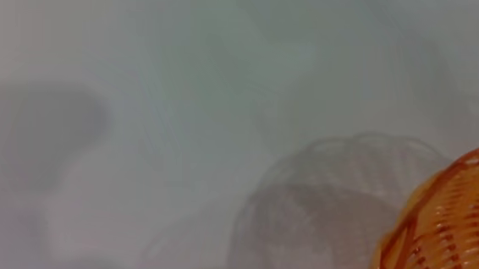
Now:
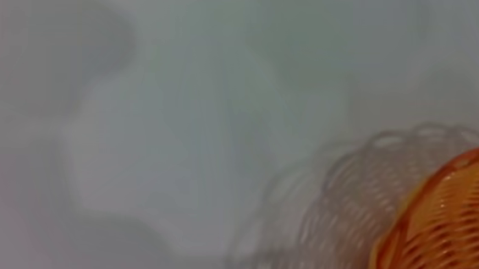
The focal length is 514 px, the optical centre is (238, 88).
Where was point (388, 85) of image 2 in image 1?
[326, 7]
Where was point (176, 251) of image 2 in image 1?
[192, 180]
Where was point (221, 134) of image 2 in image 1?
[199, 85]
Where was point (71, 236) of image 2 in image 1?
[109, 190]
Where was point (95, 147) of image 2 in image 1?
[105, 123]
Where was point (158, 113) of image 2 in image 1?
[145, 84]
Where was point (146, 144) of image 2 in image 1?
[144, 109]
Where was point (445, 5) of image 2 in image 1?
out of view
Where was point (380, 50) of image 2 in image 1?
out of view
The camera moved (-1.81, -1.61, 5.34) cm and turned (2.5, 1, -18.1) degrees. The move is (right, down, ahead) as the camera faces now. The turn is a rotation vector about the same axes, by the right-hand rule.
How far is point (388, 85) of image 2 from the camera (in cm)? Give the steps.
In image 1: (326, 7)
Lens distortion: small
Without the rotation = (326, 7) rotated by (-2.5, -1, 18.1) degrees = (334, 59)
Shift in x = 334 - 388 = -54 px
Pixels from centre = 334 - 238 = 96 px
Depth = (focal length · move right - pixels from centre · move ahead) / shift = (514 · (-1.81) - 96 · 5.34) / (-54) = (-930.34 - 512.64) / (-54) = -1442.98 / (-54) = 26.7 cm
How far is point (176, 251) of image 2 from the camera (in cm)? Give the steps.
In image 1: (192, 180)
Lens distortion: small
Without the rotation = (192, 180) rotated by (-2.5, -1, 18.1) degrees = (153, 183)
Shift in y = 183 - 251 = -68 px
Pixels from centre = 183 - 88 = 95 px
Depth = (focal length · move down - pixels from centre · move ahead) / shift = (514 · (-1.61) - 95 · 5.34) / (-68) = (-827.54 - 507.3) / (-68) = -1334.84 / (-68) = 19.6 cm
